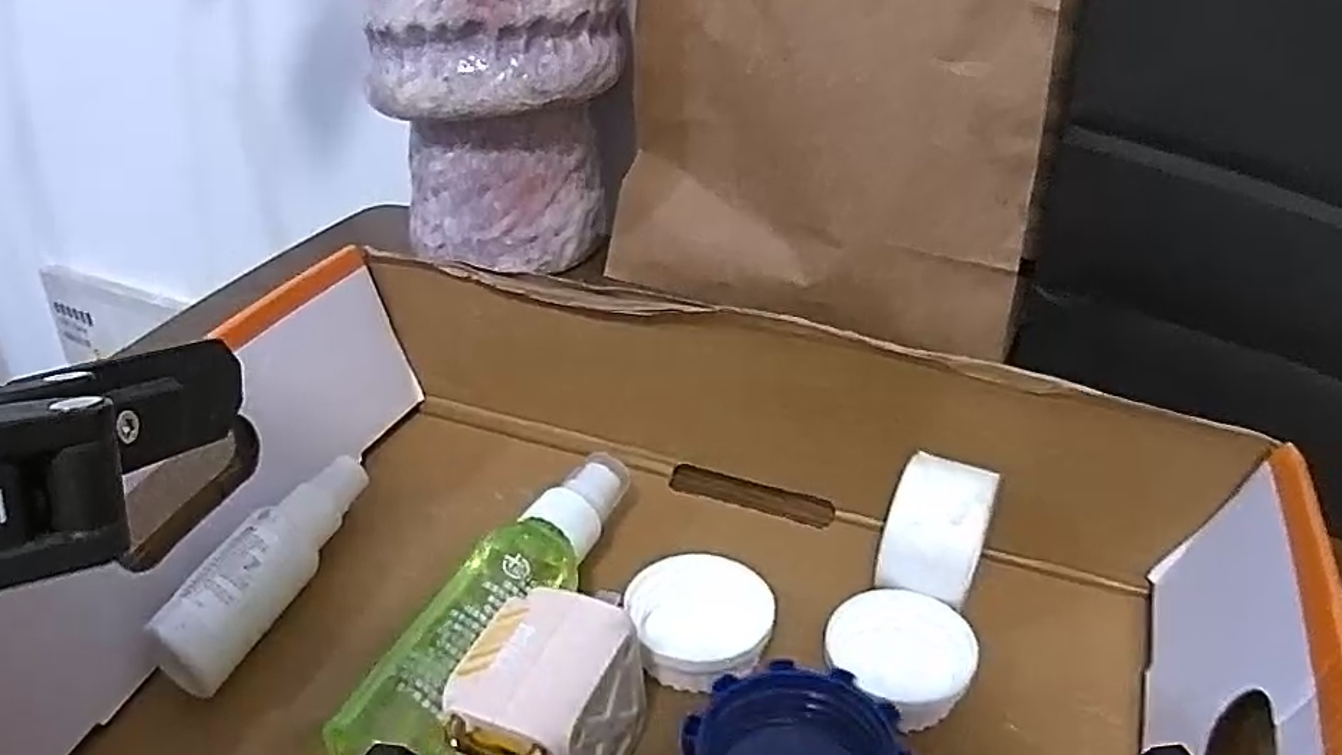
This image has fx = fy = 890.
Someone wants to drag the cardboard box located at [1156, 578] to the tape roll located at [940, 513]. Do they drag it right or left in the picture?
Options: right | left
left
Is the tape roll located at [940, 513] narrow enough for a 0.6 inches grip?
Options: Yes | No
No
